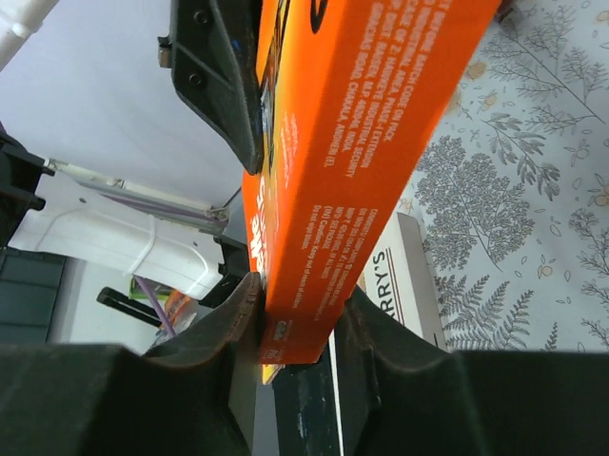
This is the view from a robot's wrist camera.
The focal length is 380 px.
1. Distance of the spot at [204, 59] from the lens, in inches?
~6.9 in.
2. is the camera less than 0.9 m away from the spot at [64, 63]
Yes.
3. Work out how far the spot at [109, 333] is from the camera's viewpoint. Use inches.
~82.7 in.
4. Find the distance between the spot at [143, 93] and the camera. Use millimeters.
~575 mm.
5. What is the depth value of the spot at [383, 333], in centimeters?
~8.4 cm.
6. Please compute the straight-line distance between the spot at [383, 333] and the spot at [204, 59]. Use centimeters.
~15.3 cm.
